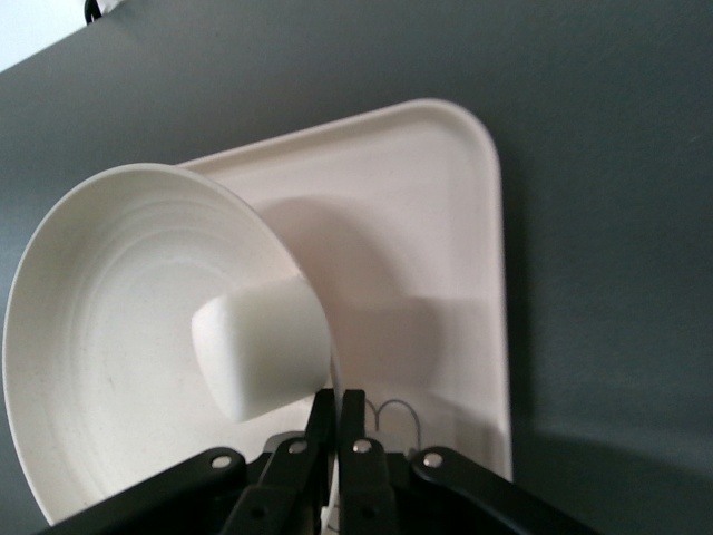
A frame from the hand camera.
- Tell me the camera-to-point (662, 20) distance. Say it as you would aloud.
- fifteen centimetres
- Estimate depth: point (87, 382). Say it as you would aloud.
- twenty-one centimetres
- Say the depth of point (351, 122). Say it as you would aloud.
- twenty centimetres
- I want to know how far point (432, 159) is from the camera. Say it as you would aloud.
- eighteen centimetres
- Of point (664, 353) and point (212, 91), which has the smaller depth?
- point (664, 353)
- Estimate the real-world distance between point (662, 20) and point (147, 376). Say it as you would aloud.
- twenty-six centimetres
